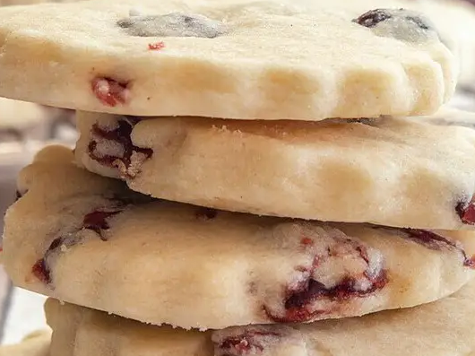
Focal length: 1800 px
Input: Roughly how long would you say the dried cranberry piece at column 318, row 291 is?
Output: About 0.6 in.
